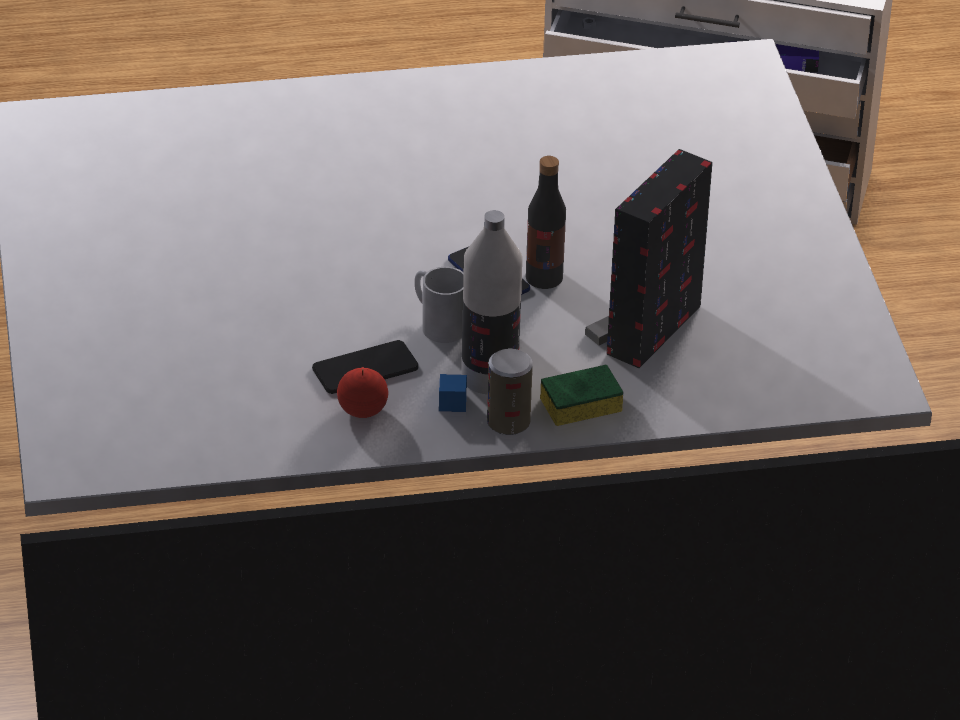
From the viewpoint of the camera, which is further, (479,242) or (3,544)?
(3,544)

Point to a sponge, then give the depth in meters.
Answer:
(581, 395), 4.913 meters

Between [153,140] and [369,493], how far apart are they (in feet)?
3.19

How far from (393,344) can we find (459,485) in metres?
1.13

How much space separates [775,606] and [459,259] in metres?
0.88

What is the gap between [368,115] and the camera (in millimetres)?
5525

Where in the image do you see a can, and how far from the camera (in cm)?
(509, 391), 483.9 cm

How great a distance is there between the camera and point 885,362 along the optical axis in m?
5.05

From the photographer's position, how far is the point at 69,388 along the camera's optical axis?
496.2 centimetres

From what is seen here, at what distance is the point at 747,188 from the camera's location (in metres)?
5.39

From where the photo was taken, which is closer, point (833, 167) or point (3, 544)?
point (3, 544)

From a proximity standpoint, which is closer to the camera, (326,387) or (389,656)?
(389,656)

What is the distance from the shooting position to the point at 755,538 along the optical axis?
15.027 ft

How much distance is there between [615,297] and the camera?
496.9 centimetres

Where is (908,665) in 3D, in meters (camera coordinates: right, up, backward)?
(0.636, -0.453, -4.806)

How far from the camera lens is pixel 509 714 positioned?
15.502 feet

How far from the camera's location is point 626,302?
4962 mm

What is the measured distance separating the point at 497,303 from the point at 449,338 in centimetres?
22.2

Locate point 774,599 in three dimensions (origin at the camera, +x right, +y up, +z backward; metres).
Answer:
(0.424, -0.345, -4.666)
